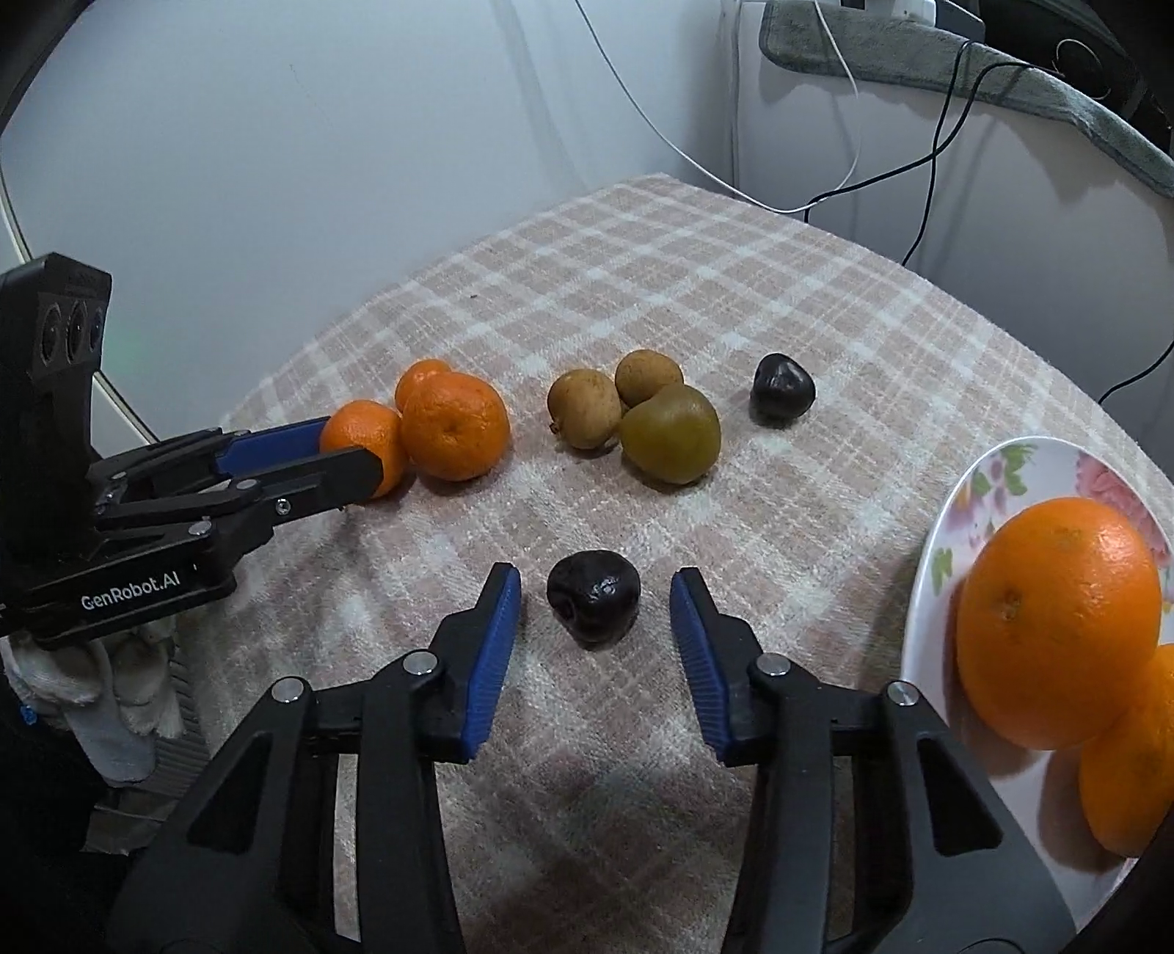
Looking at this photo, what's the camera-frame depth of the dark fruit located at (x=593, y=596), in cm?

About 11.2 cm from the camera.

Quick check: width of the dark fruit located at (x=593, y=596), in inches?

Close to 1.0 in.

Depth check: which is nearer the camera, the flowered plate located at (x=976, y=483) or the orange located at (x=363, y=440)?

It's the flowered plate.

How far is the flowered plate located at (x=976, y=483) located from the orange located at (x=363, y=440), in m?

0.201 m or so.

